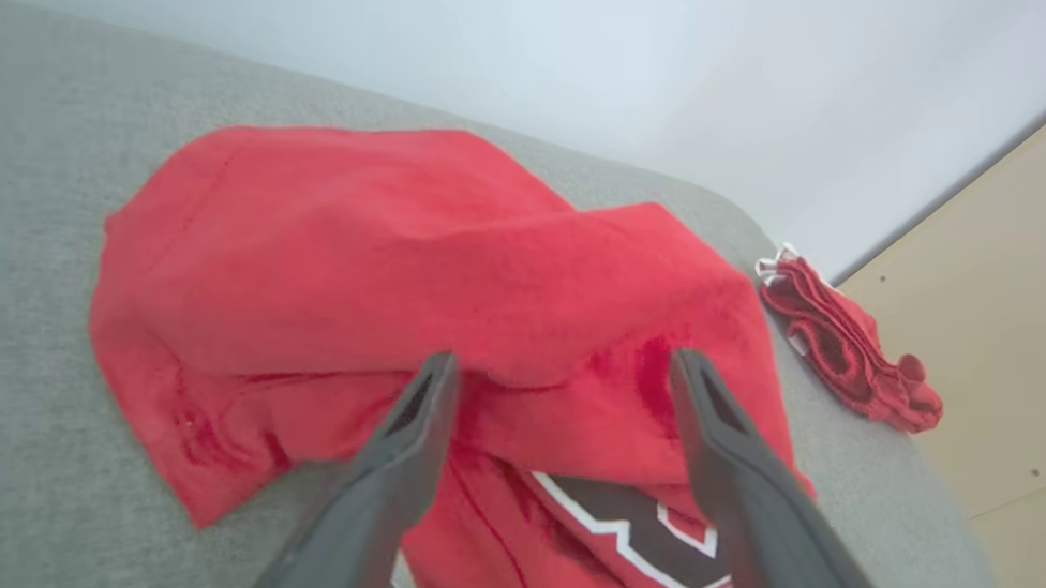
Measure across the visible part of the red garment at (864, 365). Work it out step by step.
Physical size ≈ 19.2 cm
Endpoints: (759, 268), (931, 427)
Apparent size = √((931 - 759)² + (427 - 268)²) = 234 px
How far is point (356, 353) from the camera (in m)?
0.12
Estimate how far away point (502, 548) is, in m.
0.12
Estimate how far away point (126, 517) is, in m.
0.12
